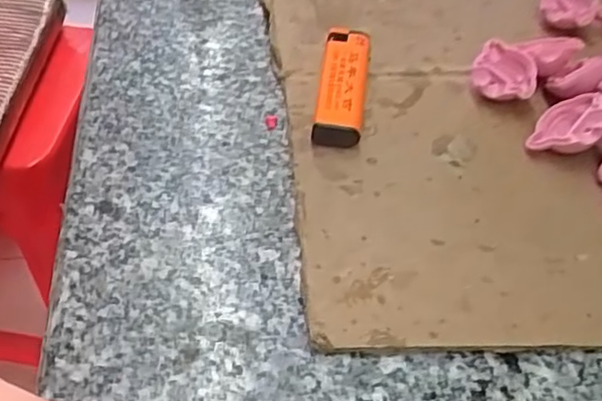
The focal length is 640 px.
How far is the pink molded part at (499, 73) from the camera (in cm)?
32.4
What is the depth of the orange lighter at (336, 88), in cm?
32.7
